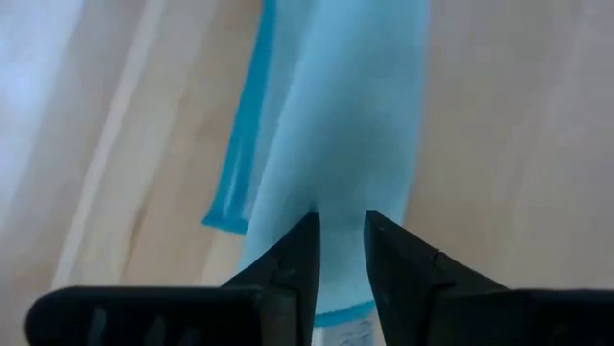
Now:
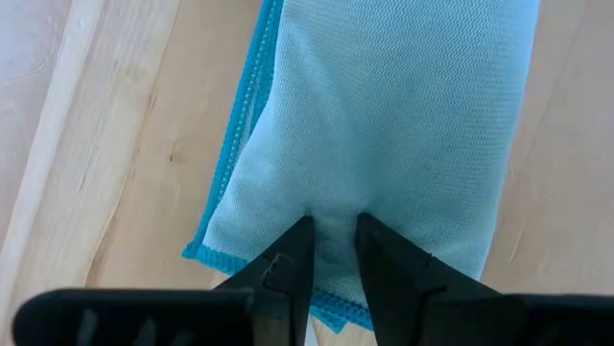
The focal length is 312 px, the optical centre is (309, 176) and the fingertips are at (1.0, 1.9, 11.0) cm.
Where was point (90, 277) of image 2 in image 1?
[135, 229]
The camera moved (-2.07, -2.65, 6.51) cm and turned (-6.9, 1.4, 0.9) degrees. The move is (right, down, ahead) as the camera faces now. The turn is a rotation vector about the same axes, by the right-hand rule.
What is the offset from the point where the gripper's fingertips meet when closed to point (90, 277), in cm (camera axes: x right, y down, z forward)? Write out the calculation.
Match in image 1: (135, 229)
Lens distortion: small
Corrected for the turn = (135, 229) rotated by (6.9, -1.4, -0.9) degrees = (128, 194)
Disparity in y = 194 - 277 = -83 px
Pixels from centre = 194 - 176 = 18 px
Depth = (focal length × move down - pixels from centre × move ahead) / disparity = (312 × (-2.65) - 18 × 6.51) / (-83) = (-826.8 - 117.18) / (-83) = -943.98 / (-83) = 11.4 cm
Right of the camera = (x - centre x) × depth / focal length = (90 - 309) × 11.4 / 312 = -8.0 cm
Down from the camera = (y - centre y) × depth / focal length = (277 - 176) × 11.4 / 312 = 3.7 cm
Offset = (right, down, depth) - fingertips = (-8.0, 3.7, 11.4) - (1.0, 1.9, 11.0) = (-9.0, 1.8, 0.4) cm
Would closing now pinch that exact spot? no
